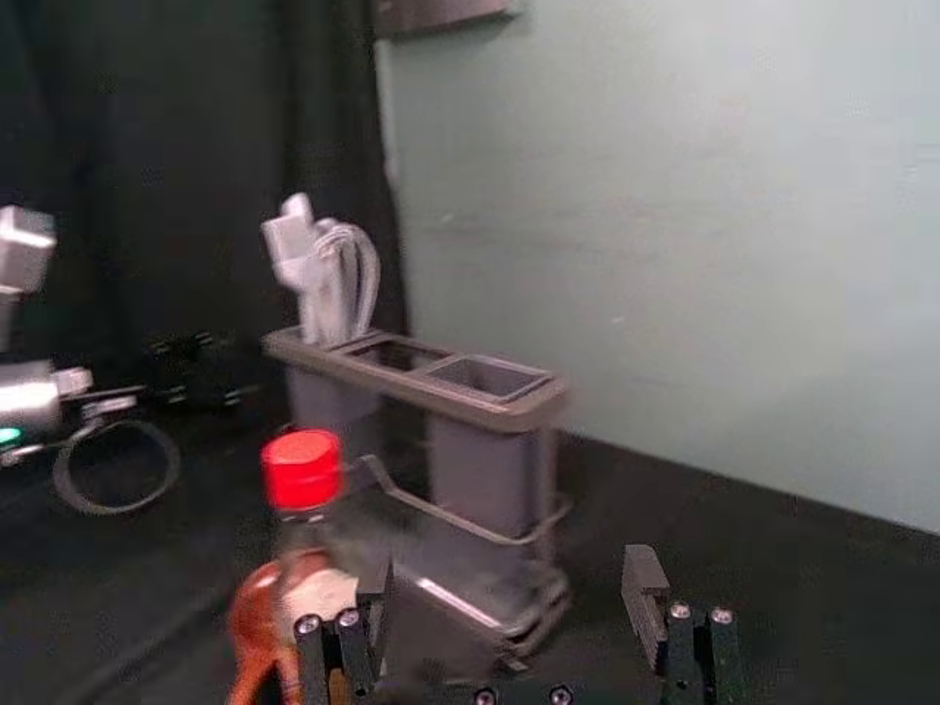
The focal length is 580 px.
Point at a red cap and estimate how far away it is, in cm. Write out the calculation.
Position in the image: (301, 458)
Opposite edges: (301, 431), (301, 508)
Span in the image = 508 − 431 = 77 px
True span ≈ 3.2 cm
Distance = focal length × true span / span in the image = 580 × 3.2 / 77 = 24.1 cm
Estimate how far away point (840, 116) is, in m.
0.648
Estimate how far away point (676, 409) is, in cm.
86.3
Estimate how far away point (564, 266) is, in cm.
90.5
